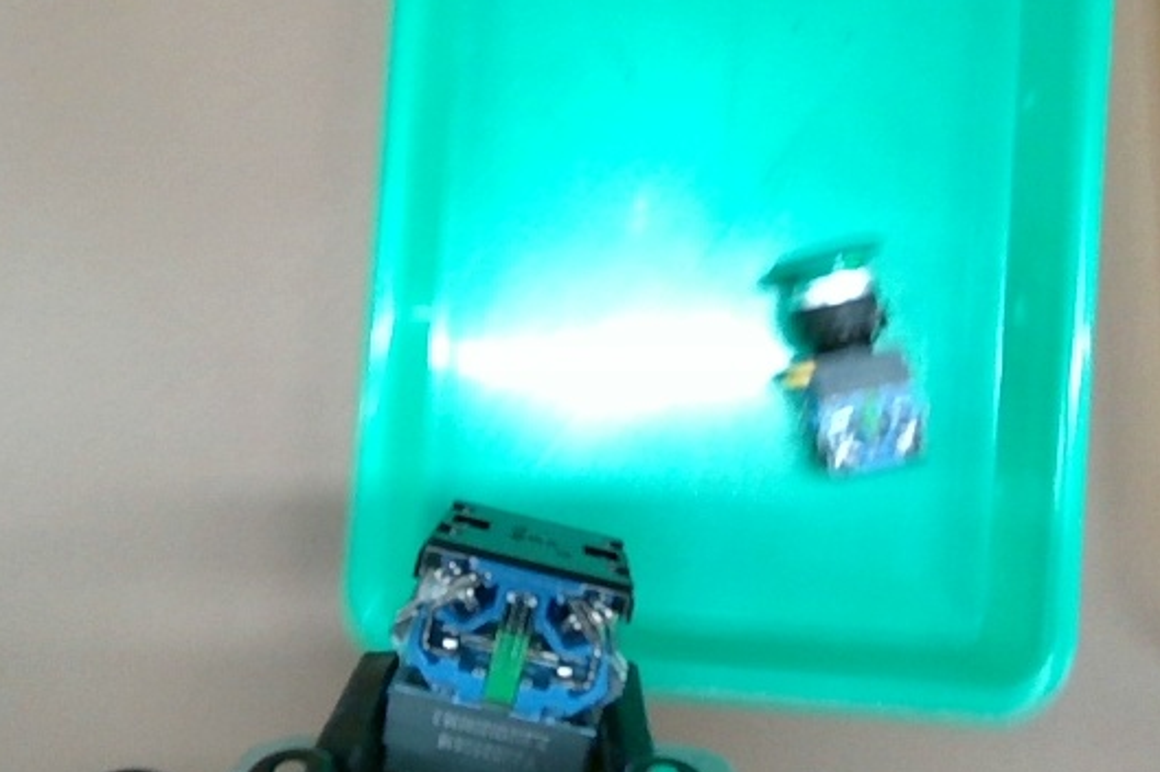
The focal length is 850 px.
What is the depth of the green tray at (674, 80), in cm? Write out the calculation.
Actual size ~ 25.1 cm
Opposite edges: (375, 256), (1093, 296)
Size in the image = sqrt((1093 - 375)**2 + (296 - 256)**2) = 719 px
Depth = focal length * actual size / size in the image = 850 * 25.1 / 719 = 29.7 cm
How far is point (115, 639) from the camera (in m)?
0.321
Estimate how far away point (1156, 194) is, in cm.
31.2
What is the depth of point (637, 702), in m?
0.139
